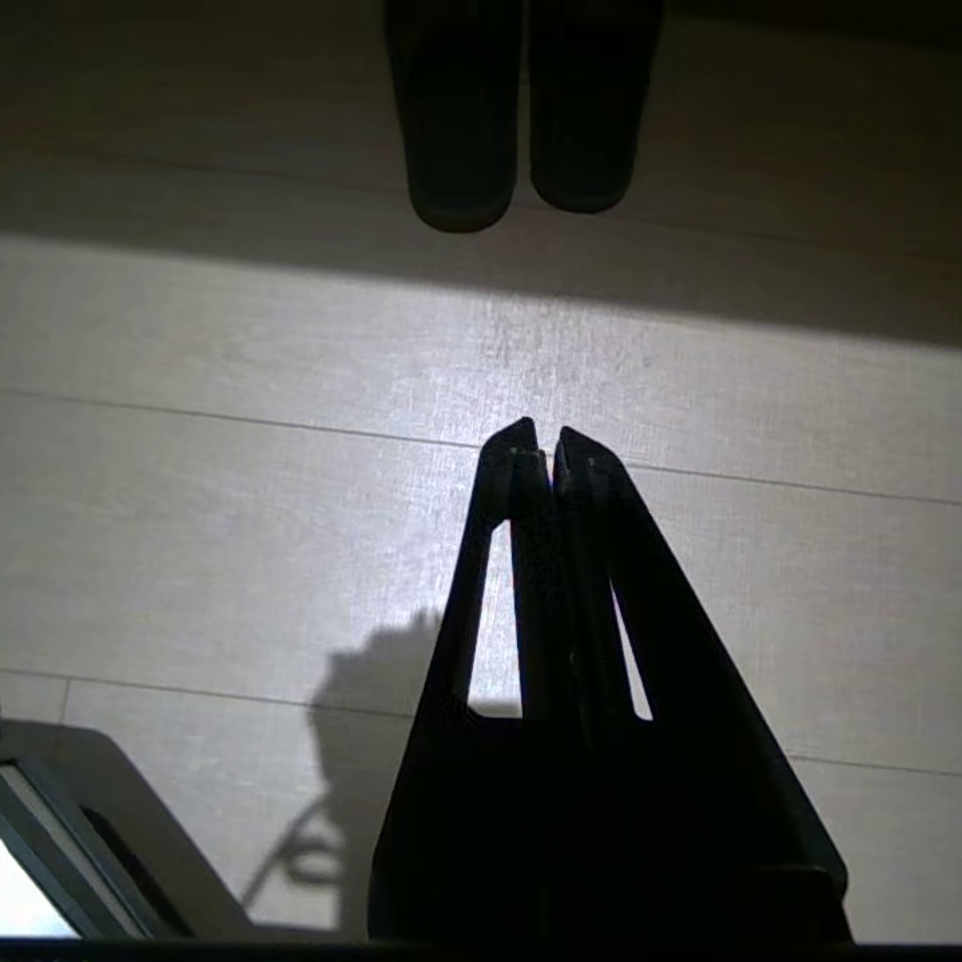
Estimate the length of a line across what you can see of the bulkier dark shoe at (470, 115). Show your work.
Real size ≈ 9.1 cm
Edges: (398, 115), (516, 115)
Size in pixels = 516 - 398 = 118 px
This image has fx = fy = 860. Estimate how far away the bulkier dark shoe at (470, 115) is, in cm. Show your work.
Distance = focal length · real size / size in pixels = 860 · 9.1 / 118 = 66.3 cm
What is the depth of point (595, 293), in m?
0.660
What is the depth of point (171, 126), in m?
0.669
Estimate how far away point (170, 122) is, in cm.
67.0
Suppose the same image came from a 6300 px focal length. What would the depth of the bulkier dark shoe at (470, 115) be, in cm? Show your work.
Distance = focal length · real size / size in pixels = 6300 · 9.1 / 118 = 485.8 cm
